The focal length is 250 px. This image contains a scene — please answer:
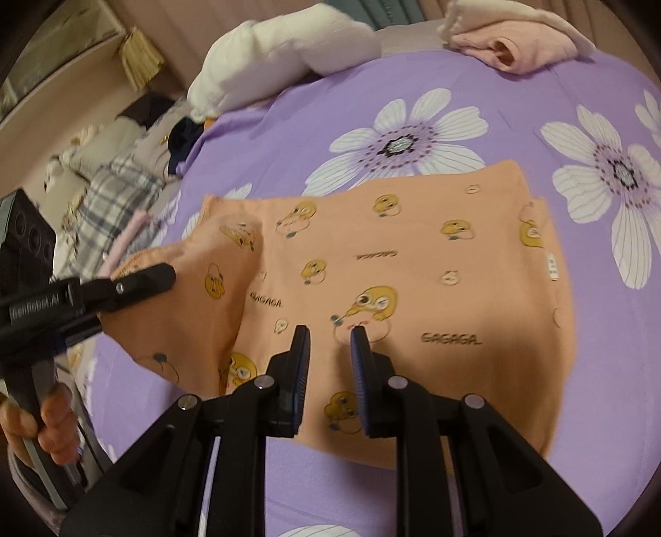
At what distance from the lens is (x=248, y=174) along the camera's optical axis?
0.429 m

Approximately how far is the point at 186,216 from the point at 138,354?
42.3 centimetres

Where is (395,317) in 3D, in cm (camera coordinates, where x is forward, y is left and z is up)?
(15.3, -4.0, -3.0)

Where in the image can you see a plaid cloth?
(115, 190)

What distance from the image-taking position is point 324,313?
0.594ft

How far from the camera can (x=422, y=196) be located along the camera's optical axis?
205 mm

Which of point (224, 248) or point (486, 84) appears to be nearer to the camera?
point (224, 248)

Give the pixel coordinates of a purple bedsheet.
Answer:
(537, 83)

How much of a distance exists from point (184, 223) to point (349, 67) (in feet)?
1.501

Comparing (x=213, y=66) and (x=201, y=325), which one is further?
(x=213, y=66)

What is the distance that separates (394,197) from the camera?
0.220 meters

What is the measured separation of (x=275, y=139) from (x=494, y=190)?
416 mm

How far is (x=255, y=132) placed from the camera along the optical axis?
482 mm

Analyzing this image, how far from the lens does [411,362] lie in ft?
0.432

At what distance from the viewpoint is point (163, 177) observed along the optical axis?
0.765m

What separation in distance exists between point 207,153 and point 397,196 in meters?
0.508

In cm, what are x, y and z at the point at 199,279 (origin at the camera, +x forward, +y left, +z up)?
(18.2, 10.4, -0.8)

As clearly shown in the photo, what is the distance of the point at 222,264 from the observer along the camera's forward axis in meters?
0.208

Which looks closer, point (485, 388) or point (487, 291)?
point (485, 388)
